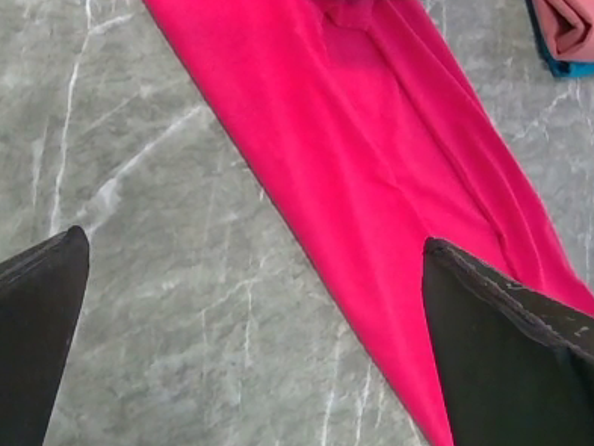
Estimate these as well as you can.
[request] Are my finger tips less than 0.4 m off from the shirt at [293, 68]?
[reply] Yep.
